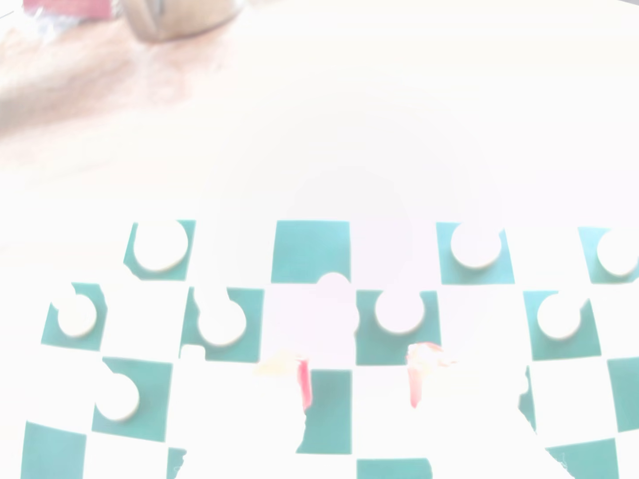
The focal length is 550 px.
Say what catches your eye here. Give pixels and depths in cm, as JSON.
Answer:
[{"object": "mat", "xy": [313, 249], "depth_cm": 25.0}]

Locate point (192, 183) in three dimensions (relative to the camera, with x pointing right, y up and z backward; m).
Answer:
(-0.066, 0.029, -0.277)

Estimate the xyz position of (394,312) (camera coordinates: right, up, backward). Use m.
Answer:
(0.031, -0.031, -0.227)

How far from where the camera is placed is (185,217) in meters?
0.26

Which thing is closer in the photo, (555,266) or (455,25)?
(555,266)

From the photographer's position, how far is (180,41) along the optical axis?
0.36m

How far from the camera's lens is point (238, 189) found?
0.894 feet

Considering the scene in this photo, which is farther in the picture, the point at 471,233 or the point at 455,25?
the point at 455,25

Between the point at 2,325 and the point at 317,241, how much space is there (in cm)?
17.0

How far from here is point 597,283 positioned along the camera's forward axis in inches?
9.18

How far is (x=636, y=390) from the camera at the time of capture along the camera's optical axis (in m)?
0.20

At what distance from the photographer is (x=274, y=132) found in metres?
0.30

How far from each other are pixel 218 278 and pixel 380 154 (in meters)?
0.11

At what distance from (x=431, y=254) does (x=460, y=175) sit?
53mm

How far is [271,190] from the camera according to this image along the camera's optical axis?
27.2 cm

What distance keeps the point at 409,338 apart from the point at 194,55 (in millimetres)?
243

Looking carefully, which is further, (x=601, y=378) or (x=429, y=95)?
(x=429, y=95)

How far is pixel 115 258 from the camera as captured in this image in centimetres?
25.0
